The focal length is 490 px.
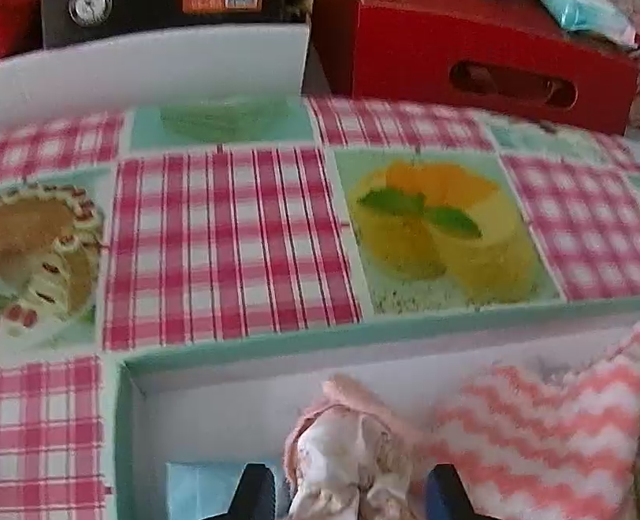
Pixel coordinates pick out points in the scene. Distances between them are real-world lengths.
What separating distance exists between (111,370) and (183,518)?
0.264 ft

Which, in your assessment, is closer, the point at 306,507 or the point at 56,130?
the point at 306,507

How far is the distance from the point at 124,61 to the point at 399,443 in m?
0.32

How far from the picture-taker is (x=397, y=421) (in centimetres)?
15.6

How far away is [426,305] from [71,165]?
22.3 cm

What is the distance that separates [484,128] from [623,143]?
0.17 m

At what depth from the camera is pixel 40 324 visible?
0.676ft

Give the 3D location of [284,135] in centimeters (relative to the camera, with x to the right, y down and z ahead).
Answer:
(-2.2, -7.9, 29.7)

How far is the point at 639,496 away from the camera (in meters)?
0.15

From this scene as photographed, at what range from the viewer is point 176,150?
279 mm

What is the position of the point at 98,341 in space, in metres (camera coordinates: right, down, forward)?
(-0.102, 0.034, 0.205)

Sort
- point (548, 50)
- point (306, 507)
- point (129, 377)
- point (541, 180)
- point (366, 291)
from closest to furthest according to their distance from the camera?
point (306, 507) < point (129, 377) < point (366, 291) < point (541, 180) < point (548, 50)

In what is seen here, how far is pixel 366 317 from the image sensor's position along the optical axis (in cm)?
22.9

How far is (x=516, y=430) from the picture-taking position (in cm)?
17.5

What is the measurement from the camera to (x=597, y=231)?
29.4 cm

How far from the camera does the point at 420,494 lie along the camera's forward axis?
142 millimetres

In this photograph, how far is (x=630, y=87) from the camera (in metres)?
0.44

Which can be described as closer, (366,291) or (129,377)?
(129,377)

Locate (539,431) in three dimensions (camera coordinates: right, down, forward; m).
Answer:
(0.090, 0.067, 0.174)

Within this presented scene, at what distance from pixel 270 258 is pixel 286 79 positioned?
182 millimetres

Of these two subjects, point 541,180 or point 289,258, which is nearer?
point 289,258

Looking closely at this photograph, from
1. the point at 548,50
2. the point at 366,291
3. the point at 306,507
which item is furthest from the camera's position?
the point at 548,50

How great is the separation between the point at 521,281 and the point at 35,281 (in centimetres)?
26.2
